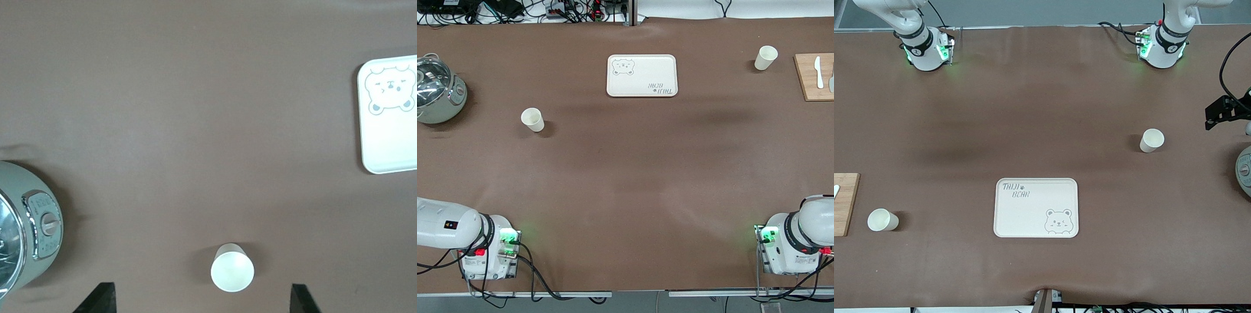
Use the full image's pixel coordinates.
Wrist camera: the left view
The real-world width of the cup near x=233, y=268 is close to 3 inches.
